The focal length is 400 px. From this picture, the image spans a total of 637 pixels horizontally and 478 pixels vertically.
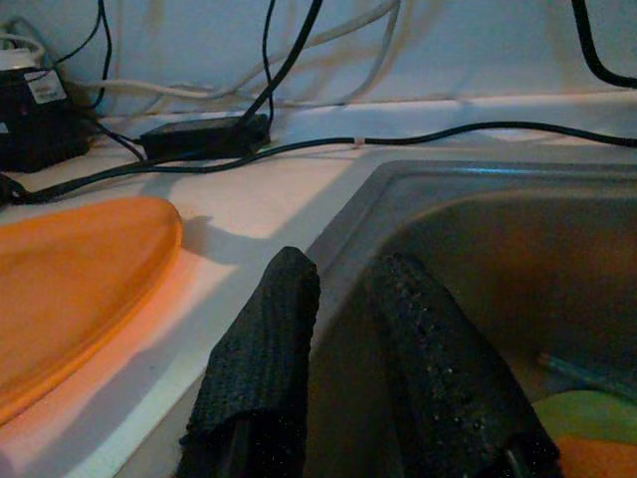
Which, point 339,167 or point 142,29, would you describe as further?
point 142,29

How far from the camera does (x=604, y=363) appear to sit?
0.29 metres

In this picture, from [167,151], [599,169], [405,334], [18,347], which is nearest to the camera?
[405,334]

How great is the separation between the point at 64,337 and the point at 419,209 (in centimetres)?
20.4

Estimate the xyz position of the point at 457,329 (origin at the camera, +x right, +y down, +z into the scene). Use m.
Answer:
(0.024, 0.016, 0.068)

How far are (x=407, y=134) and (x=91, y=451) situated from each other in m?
0.33

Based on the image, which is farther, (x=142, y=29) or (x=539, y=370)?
(x=142, y=29)

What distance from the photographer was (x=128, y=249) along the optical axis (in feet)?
0.77

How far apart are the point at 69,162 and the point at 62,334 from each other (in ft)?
1.21

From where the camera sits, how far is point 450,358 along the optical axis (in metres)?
0.06

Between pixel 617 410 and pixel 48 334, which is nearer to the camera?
pixel 48 334

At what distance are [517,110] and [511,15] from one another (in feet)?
0.23

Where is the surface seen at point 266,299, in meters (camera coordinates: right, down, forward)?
(-0.010, 0.013, 0.078)

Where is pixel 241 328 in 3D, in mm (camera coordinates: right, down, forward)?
(-13, 17, 71)

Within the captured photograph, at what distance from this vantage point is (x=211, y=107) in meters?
0.43

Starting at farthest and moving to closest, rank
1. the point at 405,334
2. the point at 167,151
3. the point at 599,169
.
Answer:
1. the point at 167,151
2. the point at 599,169
3. the point at 405,334

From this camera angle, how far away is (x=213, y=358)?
0.07 metres

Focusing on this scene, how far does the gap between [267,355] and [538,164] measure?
27.8 centimetres

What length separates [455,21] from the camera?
31.5 centimetres

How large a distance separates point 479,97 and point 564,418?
25.7 centimetres

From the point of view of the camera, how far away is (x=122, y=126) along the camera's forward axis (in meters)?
0.49

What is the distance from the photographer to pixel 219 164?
37.0 cm

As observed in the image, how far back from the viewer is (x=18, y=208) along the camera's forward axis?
351 mm
